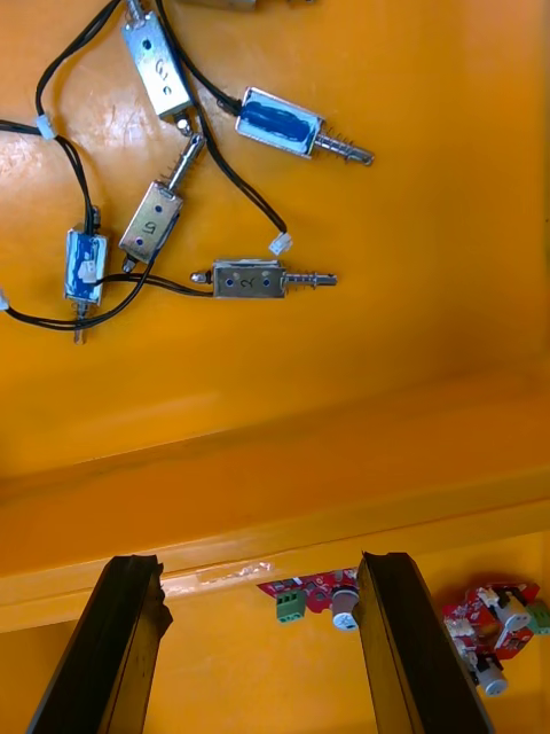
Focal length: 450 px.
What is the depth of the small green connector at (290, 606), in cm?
26.4
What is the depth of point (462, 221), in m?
0.19
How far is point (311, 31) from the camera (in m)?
0.16
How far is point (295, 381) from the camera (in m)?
0.22
